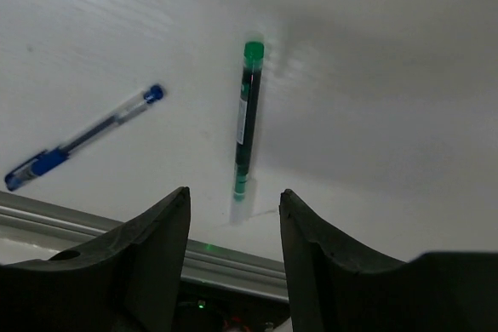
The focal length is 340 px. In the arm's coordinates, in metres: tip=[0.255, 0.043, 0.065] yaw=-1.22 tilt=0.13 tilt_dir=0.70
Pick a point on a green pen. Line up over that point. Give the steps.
Green pen: at (253, 48)
Spot straight below the gripper: (241, 122)
Error right in the picture ≈ 0.006 m
Error up in the picture ≈ 0.043 m
Picture right, in the arm's axes = (cos(yaw), sin(yaw)) = (cos(-1.22), sin(-1.22)) = (0.344, -0.939)
Picture up, in the arm's axes = (-sin(yaw), cos(yaw)) = (0.939, 0.344)
Move = error right × picture right + error up × picture up = 0.006 × (0.344, -0.939) + 0.043 × (0.939, 0.344) = (0.042, 0.009) m
Target = tip + move = (0.255, 0.043) + (0.042, 0.009) = (0.297, 0.052) m
Length of the move = √(0.042² + 0.009²) = 0.043 m
Lined up before the move (within 0.02 m)? 0.043 ≥ 0.02, so no
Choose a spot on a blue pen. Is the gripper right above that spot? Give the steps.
Blue pen: at (45, 161)
Spot straight below the gripper: (241, 122)
Error right in the picture ≈ -0.128 m
Error up in the picture ≈ -0.034 m
Picture right, in the arm's axes = (cos(yaw), sin(yaw)) = (cos(-1.22), sin(-1.22)) = (0.344, -0.939)
Picture up, in the arm's axes = (-sin(yaw), cos(yaw)) = (0.939, 0.344)
Move = error right × picture right + error up × picture up = -0.128 × (0.344, -0.939) + (-0.034) × (0.939, 0.344) = (-0.076, 0.108) m
Target = tip + move = (0.255, 0.043) + (-0.076, 0.108) = (0.179, 0.151) m
Length of the move = √((-0.076)² + 0.108²) = 0.132 m
Lined up (within 0.02 m)? 0.132 ≥ 0.02, so no
